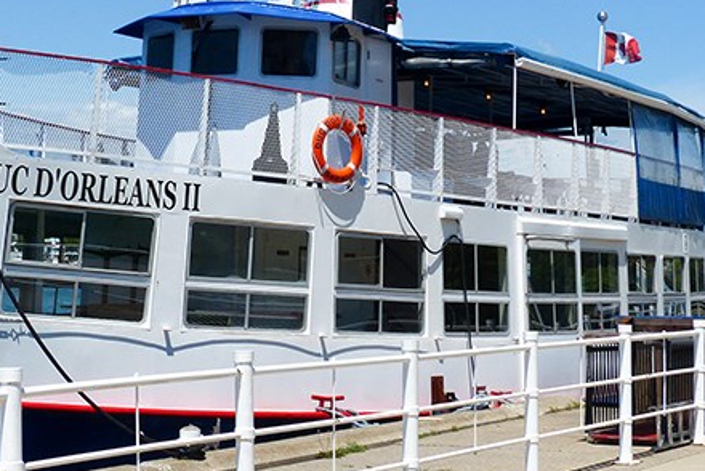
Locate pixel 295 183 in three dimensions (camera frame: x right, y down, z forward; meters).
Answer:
(-0.66, -0.60, 16.38)

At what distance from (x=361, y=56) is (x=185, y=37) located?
7.99 feet

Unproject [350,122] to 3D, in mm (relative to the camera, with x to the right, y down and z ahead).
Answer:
(-29, -1330, 16693)

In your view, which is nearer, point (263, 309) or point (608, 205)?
point (263, 309)

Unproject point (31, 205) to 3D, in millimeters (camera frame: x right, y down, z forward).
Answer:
(-3260, -300, 14331)

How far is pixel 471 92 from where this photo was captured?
23.5m

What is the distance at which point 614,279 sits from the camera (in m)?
21.9

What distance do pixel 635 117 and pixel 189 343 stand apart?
34.7 ft

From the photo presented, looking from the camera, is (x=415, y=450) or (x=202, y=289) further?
(x=202, y=289)

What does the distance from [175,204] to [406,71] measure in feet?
22.5

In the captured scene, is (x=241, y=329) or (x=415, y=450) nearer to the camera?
(x=415, y=450)

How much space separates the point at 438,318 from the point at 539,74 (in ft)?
16.4

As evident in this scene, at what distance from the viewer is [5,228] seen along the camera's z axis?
14.2m

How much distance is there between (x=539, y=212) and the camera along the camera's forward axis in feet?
66.2

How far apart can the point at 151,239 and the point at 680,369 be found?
222 inches

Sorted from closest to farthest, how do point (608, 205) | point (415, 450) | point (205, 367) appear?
1. point (415, 450)
2. point (205, 367)
3. point (608, 205)

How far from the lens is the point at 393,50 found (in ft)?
65.9

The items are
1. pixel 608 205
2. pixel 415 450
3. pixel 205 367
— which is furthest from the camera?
pixel 608 205

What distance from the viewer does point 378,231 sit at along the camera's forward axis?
17.2m

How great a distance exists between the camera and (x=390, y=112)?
17.5 meters

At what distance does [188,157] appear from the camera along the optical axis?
15986 millimetres

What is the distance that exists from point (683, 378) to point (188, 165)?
5650mm

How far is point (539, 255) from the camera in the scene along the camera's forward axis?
2001cm
